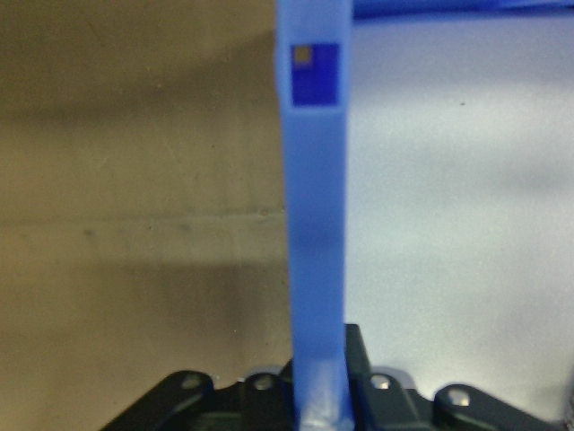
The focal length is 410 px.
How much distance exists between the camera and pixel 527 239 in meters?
0.267

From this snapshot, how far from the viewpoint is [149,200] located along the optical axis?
25.0 centimetres

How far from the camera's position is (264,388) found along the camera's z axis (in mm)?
109

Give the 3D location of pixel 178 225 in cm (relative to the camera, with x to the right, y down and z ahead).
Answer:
(-7.0, 0.6, 25.8)

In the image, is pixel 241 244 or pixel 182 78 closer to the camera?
pixel 182 78

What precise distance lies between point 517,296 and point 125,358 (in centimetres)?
28.1

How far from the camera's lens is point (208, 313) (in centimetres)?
28.7

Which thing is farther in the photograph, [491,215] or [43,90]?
[491,215]

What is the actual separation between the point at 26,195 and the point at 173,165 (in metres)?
0.090

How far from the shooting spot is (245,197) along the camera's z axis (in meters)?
0.252

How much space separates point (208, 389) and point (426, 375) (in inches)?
9.97

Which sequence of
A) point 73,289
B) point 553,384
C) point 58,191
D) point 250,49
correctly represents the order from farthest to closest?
point 553,384
point 73,289
point 58,191
point 250,49

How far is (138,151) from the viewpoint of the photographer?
9.34 inches

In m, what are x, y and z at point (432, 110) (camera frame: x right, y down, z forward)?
(0.079, -0.058, 0.231)

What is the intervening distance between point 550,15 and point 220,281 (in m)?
0.241

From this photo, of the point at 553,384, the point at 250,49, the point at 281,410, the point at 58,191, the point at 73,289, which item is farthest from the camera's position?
the point at 553,384

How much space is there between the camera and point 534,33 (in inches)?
8.46

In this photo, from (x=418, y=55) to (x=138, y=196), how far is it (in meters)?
0.177

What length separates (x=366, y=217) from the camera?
25.7cm

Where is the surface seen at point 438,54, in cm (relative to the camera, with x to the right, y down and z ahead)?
(7.7, -8.5, 21.8)

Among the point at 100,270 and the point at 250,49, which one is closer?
the point at 250,49

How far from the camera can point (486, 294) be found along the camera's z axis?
284 millimetres

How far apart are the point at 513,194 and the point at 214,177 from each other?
0.182 metres
